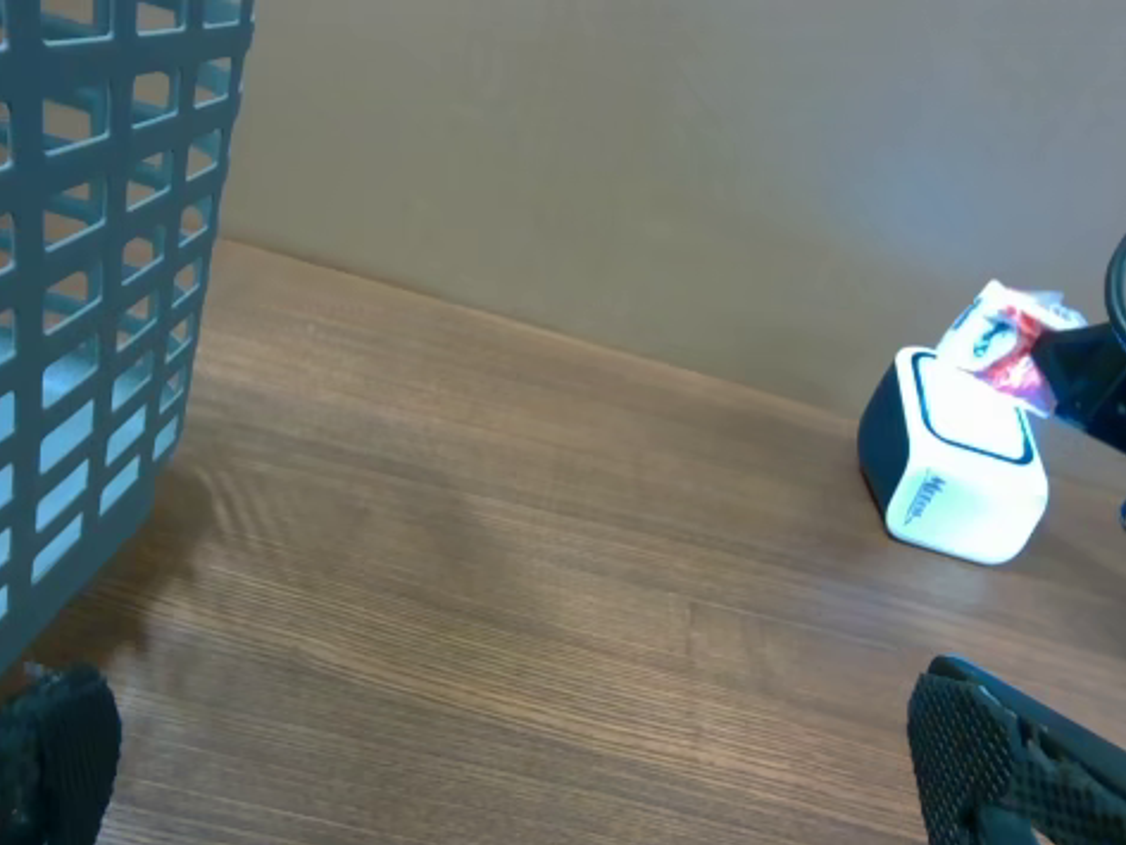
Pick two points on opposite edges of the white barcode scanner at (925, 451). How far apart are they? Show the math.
True span ~ 12.0 cm
Endpoints: (866, 414), (1036, 520)
Span in pixels = sqrt((1036 - 866)**2 + (520 - 414)**2) = 200 px
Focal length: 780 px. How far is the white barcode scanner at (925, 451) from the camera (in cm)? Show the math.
Distance = focal length * true span / span in pixels = 780 * 12.0 / 200 = 46.8 cm
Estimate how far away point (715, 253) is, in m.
0.579
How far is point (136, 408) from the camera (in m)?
0.269
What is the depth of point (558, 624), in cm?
34.7
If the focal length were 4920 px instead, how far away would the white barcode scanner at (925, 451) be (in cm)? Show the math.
Distance = focal length * true span / span in pixels = 4920 * 12.0 / 200 = 295.2 cm
